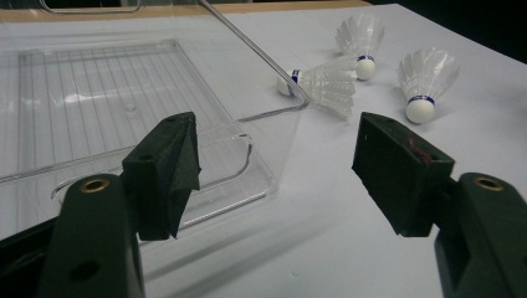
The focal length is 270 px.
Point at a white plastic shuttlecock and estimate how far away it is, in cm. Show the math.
Location: (429, 67)
Opposite edges: (406, 106), (440, 50)
Size in pixels = √((440 - 406)² + (106 - 50)²) = 66 px
Physical size ≈ 7.2 cm
Depth = focal length × physical size / size in pixels = 270 × 7.2 / 66 = 29.5 cm
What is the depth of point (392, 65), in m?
0.38
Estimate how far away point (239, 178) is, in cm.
17.6
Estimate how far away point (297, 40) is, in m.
0.40
